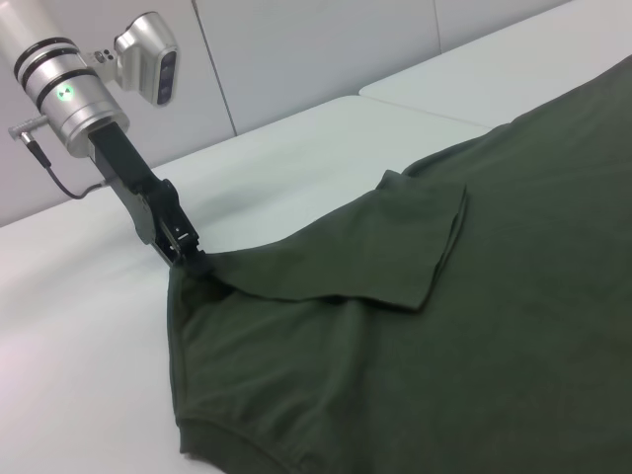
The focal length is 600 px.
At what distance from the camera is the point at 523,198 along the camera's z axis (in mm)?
525

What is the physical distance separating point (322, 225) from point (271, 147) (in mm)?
302

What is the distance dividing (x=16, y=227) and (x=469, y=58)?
70.9 centimetres

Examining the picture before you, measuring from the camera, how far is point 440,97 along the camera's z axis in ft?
2.734

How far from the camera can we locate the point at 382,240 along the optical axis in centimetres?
51.0

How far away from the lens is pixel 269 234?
59.5 cm

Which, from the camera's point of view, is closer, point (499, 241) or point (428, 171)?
point (499, 241)

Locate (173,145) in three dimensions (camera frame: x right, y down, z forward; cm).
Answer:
(-21.5, -13.5, 87.2)

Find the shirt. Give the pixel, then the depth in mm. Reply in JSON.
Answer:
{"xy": [444, 326], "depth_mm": 397}

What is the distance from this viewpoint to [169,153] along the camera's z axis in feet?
2.862

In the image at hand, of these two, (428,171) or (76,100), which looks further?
(428,171)

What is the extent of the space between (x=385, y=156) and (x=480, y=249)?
0.834 ft

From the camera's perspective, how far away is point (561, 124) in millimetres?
646

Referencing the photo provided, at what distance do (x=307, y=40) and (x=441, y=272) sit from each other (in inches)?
22.67

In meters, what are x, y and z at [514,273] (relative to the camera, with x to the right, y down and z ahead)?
(0.139, 0.025, 0.432)

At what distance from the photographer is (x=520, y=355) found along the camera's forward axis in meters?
0.358

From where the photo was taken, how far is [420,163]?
0.640 metres

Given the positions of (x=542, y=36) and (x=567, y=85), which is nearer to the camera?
(x=567, y=85)
